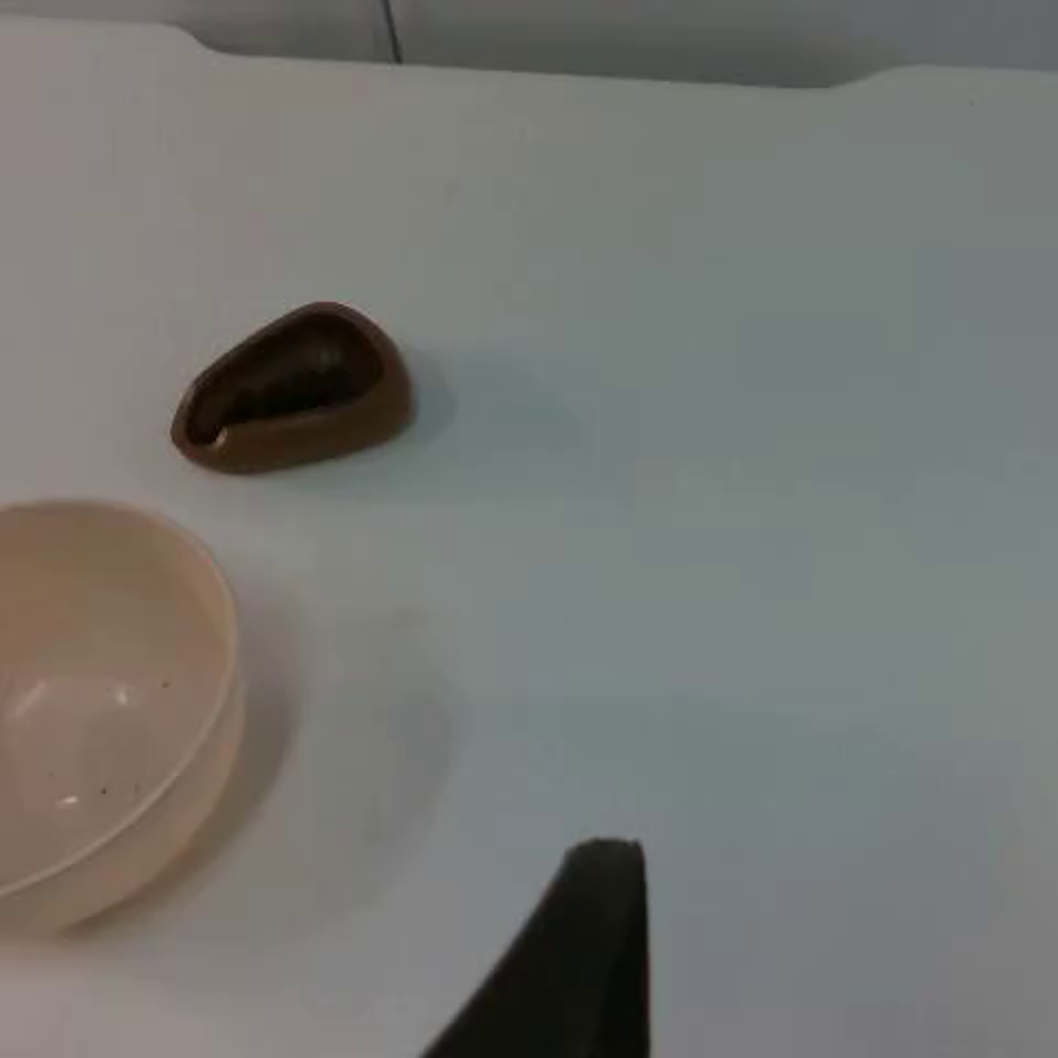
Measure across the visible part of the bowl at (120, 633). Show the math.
True size ≈ 12.8 cm
Edge pixels: (122, 508), (122, 898)
Apparent size = 898 − 508 = 390 px
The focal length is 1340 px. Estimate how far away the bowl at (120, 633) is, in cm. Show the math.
Depth = focal length × true size ÷ apparent size = 1340 × 12.8 ÷ 390 = 44.0 cm
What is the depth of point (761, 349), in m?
0.581
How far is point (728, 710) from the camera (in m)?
0.460
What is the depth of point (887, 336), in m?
0.584
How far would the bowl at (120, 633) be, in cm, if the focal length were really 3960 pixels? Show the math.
Depth = focal length × true size ÷ apparent size = 3960 × 12.8 ÷ 390 = 130.0 cm
